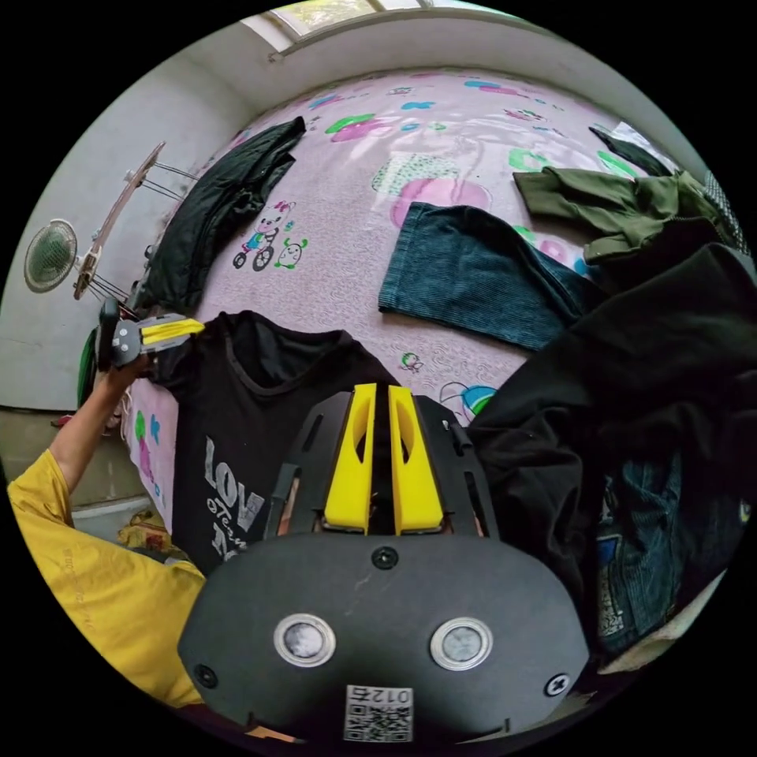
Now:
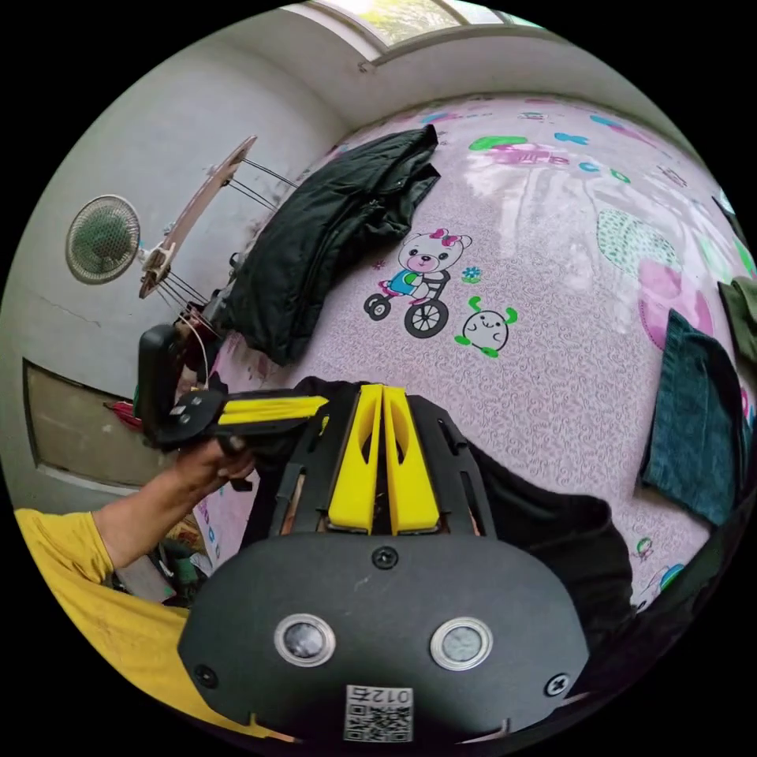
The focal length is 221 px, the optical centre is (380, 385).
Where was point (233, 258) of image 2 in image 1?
[148, 250]
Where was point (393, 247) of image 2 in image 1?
[253, 219]
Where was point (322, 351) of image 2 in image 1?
[209, 297]
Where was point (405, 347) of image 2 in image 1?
[251, 279]
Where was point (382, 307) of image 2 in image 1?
[242, 260]
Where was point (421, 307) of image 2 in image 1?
[261, 253]
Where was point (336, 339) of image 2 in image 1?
[217, 288]
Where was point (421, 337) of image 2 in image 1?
[259, 270]
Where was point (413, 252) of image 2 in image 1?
[263, 220]
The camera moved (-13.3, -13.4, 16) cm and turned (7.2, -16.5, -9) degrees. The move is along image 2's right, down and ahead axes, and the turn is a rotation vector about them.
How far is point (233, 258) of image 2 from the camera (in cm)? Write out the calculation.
In image 1: (148, 250)
Lens distortion: too large to triangulate
Depth ~ 70.0 cm
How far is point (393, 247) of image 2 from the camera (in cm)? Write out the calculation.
In image 1: (253, 219)
Lens distortion: too large to triangulate
Depth ~ 32.9 cm
